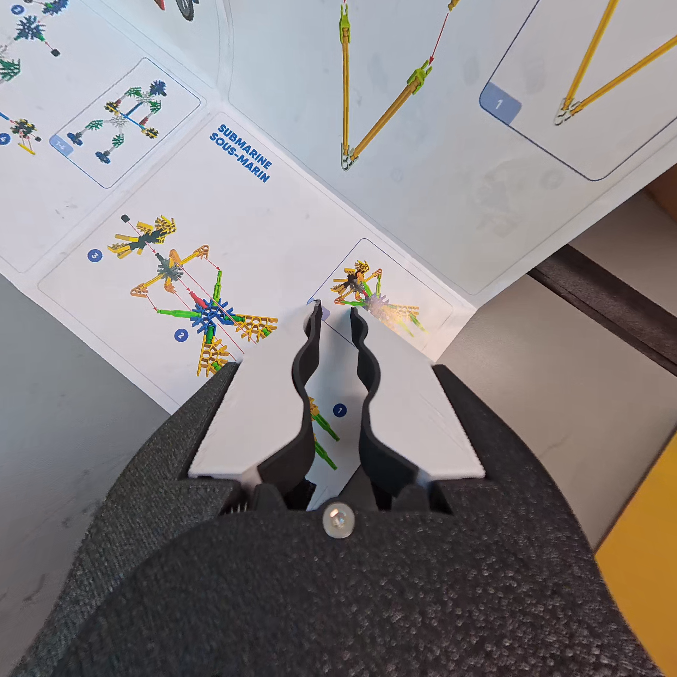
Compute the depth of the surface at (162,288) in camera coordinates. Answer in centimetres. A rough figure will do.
Maybe 15 centimetres.
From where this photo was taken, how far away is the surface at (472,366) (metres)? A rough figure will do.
Maybe 0.16 metres.
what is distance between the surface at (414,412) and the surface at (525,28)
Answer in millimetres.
Looks like 114 millimetres.
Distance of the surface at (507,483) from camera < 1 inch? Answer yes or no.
no
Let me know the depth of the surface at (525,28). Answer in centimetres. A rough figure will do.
Approximately 8 centimetres.
